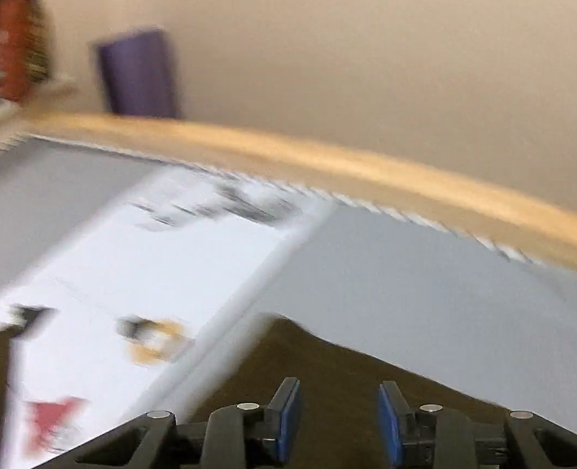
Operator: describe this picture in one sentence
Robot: A blurry view past a dark gripper shows a dark cloth-like item on a grey and patterned white surface, with a light wooden rail and a beige wall behind.
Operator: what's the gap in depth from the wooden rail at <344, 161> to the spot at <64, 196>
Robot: approximately 12.3 cm
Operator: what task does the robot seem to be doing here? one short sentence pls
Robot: It seems to be handling a dark piece of cloth, maybe to fold or move it.
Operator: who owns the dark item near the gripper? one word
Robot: Unknown
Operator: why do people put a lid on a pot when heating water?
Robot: The lid traps heat so the water boils faster.
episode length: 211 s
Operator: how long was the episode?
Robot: 211 seconds
